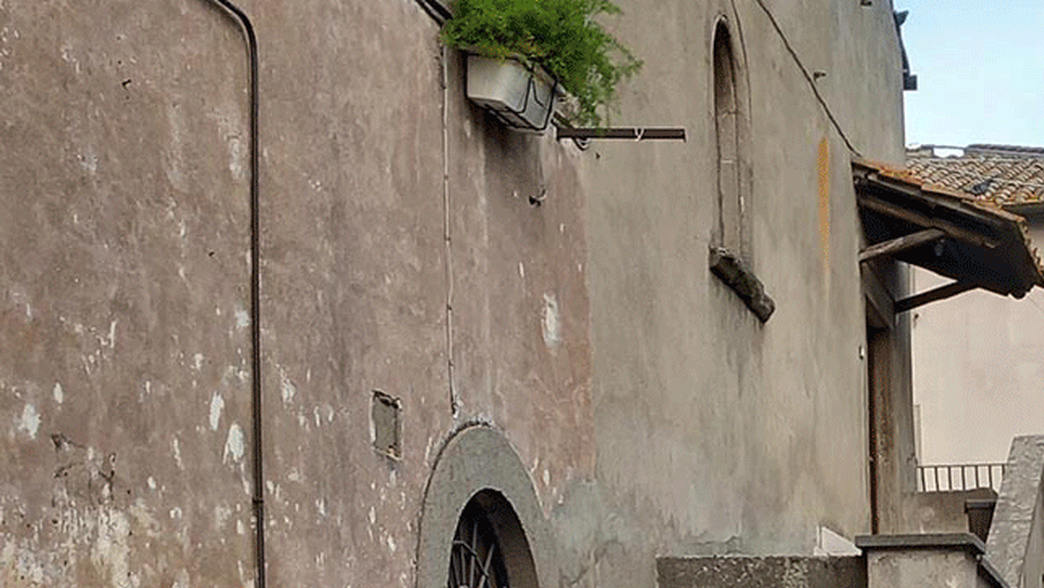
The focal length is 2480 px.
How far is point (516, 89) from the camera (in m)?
8.961
